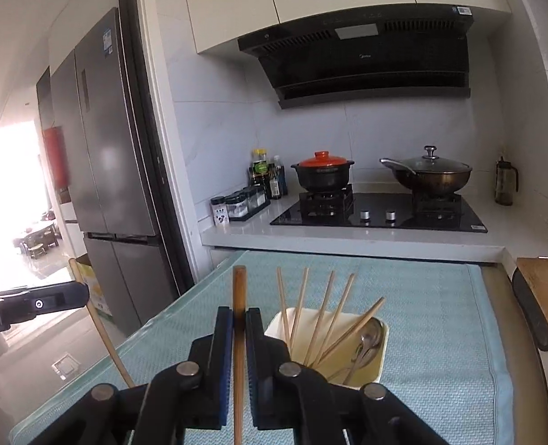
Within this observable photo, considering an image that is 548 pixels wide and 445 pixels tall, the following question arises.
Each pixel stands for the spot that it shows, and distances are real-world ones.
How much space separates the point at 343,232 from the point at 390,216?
0.173 meters

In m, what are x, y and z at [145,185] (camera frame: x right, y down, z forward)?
(-0.487, -0.150, 0.974)

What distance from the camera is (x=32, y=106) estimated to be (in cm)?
213.8

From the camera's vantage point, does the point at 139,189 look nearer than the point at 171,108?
No

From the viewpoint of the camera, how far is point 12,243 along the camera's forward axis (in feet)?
9.577

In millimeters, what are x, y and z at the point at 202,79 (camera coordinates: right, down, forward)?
(-275, -601, 1010)

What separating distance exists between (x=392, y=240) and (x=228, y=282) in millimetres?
475

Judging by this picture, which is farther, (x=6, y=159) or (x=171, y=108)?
(x=6, y=159)

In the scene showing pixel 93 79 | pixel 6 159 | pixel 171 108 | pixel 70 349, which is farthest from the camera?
pixel 6 159

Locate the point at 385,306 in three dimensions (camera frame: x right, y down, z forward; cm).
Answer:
(25.0, 17.8, 55.0)

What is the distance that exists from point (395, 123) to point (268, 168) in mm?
647

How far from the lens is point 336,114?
120.7cm

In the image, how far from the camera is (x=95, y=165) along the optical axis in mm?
1116

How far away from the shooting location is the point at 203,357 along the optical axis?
0.266 ft

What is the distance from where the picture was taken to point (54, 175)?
1297 millimetres

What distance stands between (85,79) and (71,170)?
0.575m

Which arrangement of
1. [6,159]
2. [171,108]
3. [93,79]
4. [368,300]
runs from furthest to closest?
[6,159] → [93,79] → [171,108] → [368,300]

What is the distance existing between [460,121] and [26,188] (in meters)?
5.281

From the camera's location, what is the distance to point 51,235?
389.4cm

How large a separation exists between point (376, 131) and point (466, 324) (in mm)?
949

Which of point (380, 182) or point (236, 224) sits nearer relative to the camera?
point (236, 224)

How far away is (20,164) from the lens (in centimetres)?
294.9

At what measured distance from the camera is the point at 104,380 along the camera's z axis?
15.81 inches
